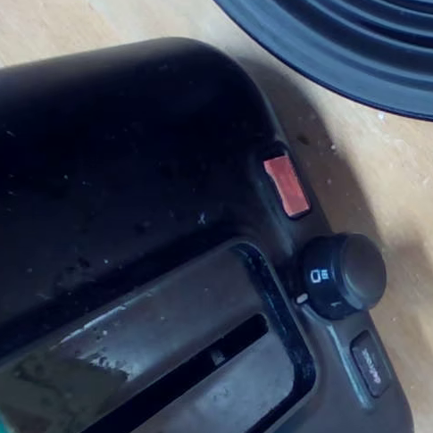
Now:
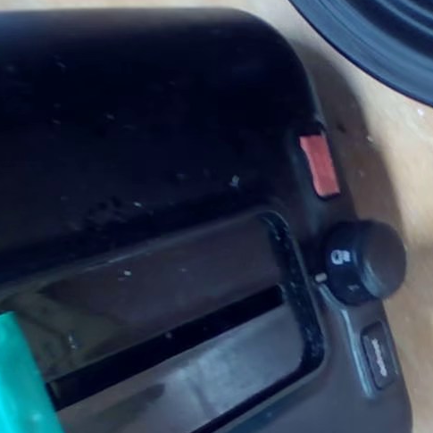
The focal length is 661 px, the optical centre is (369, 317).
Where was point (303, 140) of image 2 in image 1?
[267, 163]
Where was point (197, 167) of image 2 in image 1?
[161, 210]
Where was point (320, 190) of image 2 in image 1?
[289, 210]
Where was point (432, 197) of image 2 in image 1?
[403, 198]
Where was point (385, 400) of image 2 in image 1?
[382, 407]
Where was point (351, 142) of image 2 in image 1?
[315, 152]
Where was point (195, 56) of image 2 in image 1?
[143, 95]
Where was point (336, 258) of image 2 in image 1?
[314, 277]
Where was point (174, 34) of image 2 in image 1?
[117, 75]
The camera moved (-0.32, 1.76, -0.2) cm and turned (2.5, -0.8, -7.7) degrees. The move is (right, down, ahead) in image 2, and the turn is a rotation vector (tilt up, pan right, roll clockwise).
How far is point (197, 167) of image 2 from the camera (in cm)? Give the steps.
In image 1: (161, 210)
Lens distortion: small
With the camera's turn undone = (161, 210) rotated by (-2.5, 0.8, 7.7) degrees = (187, 214)
Shift in y = 214 - 167 = 47 px
Pixels from centre = 214 - 317 = -103 px
Depth = (focal length * move down - pixels from centre * move ahead) / shift = (661 * 1.76 - (-103) * (-0.2)) / 47 = (1163.36 - 20.6) / 47 = 1142.76 / 47 = 24.3 cm
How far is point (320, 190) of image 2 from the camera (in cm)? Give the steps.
In image 1: (289, 210)
Lens distortion: small
With the camera's turn undone = (289, 210) rotated by (-2.5, 0.8, 7.7) degrees = (312, 230)
Shift in y = 230 - 190 = 40 px
Pixels from centre = 230 - 317 = -87 px
Depth = (focal length * move down - pixels from centre * move ahead) / shift = (661 * 1.76 - (-87) * (-0.2)) / 40 = (1163.36 - 17.4) / 40 = 1145.96 / 40 = 28.6 cm
